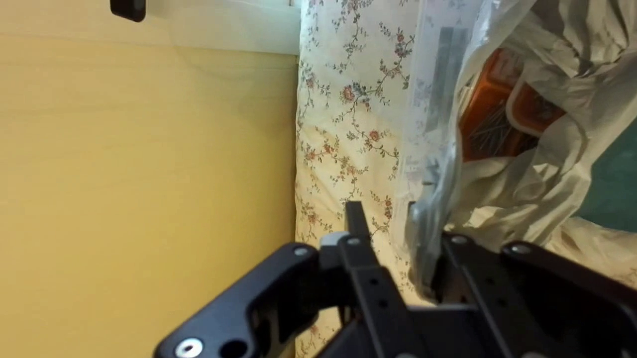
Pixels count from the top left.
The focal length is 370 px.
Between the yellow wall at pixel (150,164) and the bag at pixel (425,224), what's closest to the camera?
the bag
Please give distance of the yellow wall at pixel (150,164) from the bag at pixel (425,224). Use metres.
0.722 m
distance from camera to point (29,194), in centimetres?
59.9 cm
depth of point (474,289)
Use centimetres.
9.4 cm
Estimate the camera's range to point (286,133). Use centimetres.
104.4 cm
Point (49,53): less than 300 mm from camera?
no
